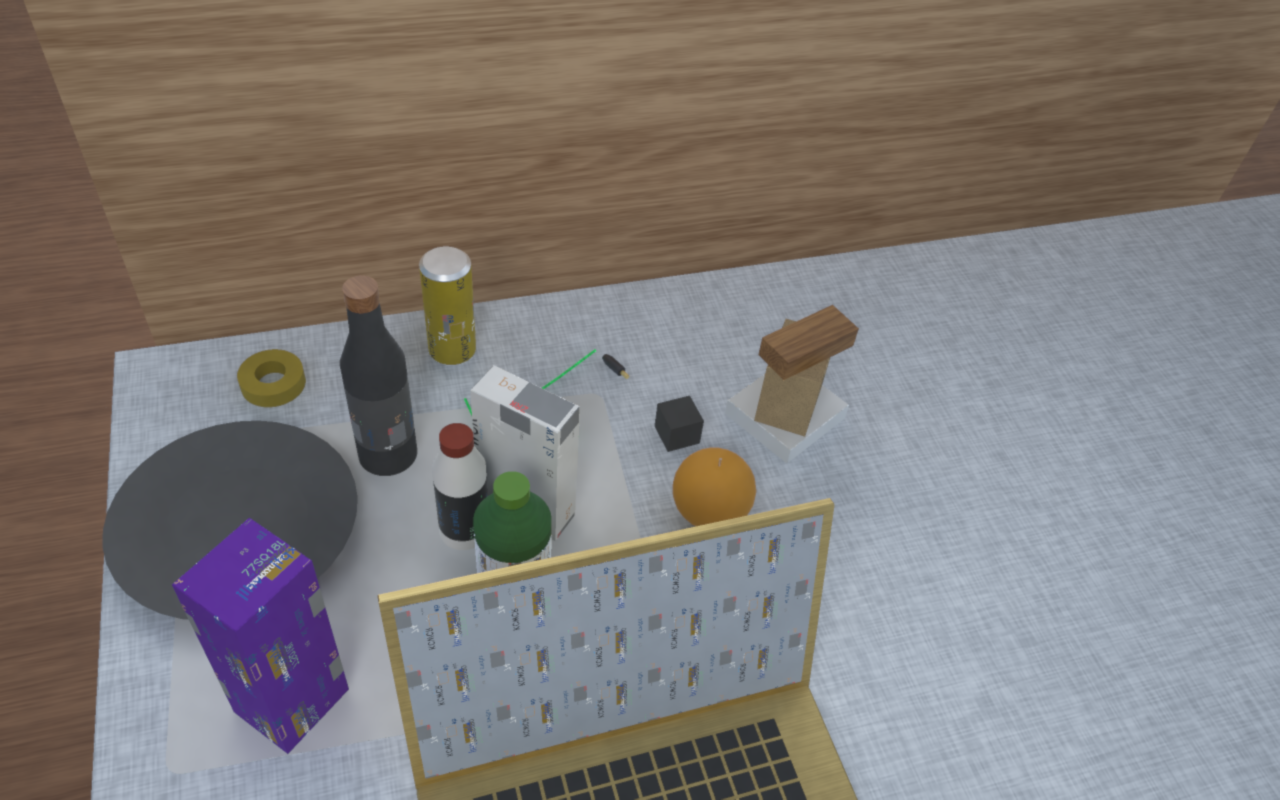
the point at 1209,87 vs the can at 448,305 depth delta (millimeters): 514
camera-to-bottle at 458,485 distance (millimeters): 944
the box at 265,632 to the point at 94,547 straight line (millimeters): 1418
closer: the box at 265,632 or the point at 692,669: box at 265,632
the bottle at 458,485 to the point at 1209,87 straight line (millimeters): 1352
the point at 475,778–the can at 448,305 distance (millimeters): 478
